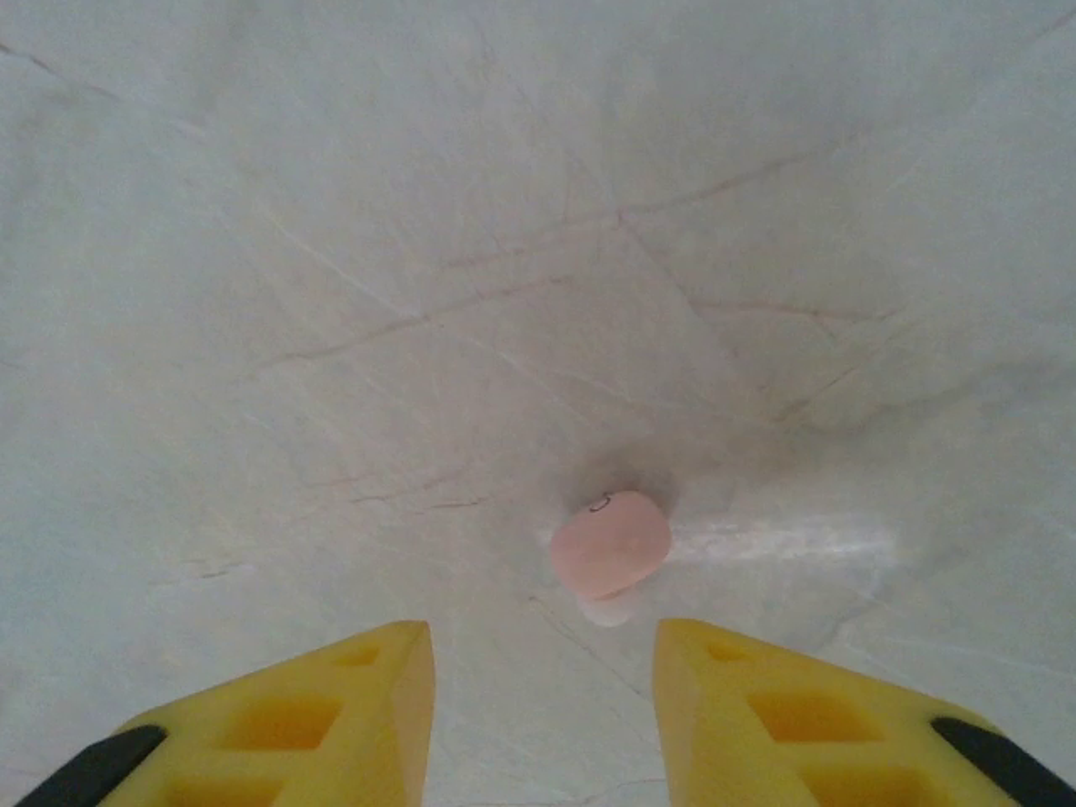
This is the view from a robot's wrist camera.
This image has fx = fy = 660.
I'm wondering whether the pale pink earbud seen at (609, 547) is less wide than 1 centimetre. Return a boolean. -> false
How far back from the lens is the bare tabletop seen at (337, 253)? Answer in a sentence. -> Measured from the camera, the bare tabletop seen at (337, 253) is 11.5 centimetres away.
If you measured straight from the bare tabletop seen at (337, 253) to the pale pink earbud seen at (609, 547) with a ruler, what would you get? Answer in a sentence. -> Measured in 3D, the distance from the bare tabletop seen at (337, 253) to the pale pink earbud seen at (609, 547) is 6.9 centimetres.
